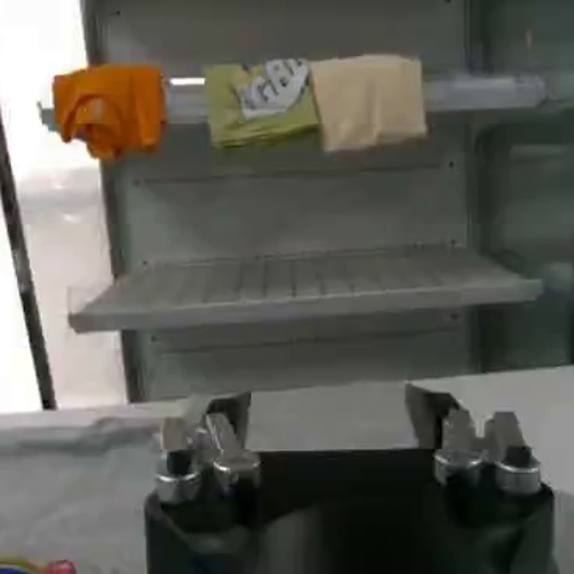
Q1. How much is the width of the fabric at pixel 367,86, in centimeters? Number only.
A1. 18.4

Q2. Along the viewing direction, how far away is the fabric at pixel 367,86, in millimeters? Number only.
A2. 896

